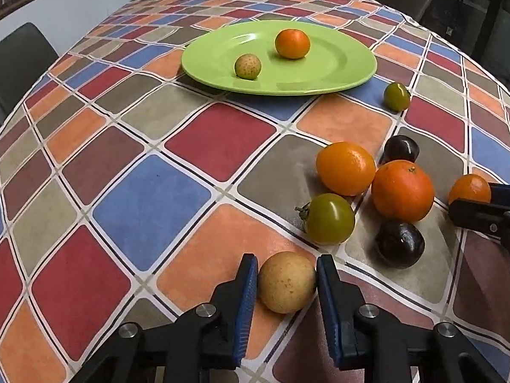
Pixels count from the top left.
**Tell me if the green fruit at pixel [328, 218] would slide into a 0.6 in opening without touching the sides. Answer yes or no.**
No.

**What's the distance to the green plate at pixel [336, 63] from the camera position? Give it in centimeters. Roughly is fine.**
27 cm.

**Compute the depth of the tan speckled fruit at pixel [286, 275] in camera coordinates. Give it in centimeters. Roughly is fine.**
11 cm.

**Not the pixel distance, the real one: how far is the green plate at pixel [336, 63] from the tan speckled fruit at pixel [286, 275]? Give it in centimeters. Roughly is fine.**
25 cm.

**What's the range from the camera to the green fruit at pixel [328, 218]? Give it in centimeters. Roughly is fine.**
13 cm.

